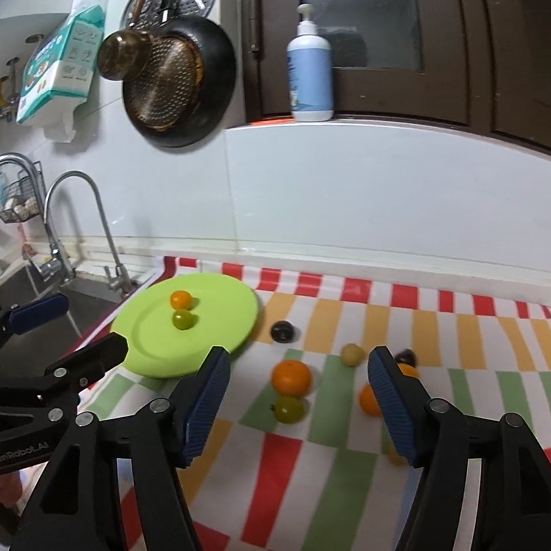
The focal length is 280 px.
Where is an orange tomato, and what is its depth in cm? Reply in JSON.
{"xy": [291, 378], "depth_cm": 25.0}
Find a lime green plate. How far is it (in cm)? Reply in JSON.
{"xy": [161, 349], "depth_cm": 31.5}
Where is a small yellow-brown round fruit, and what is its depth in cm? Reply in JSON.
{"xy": [351, 355], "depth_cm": 28.6}
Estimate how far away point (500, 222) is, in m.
0.324
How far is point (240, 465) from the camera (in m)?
0.197
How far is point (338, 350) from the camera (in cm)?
31.7
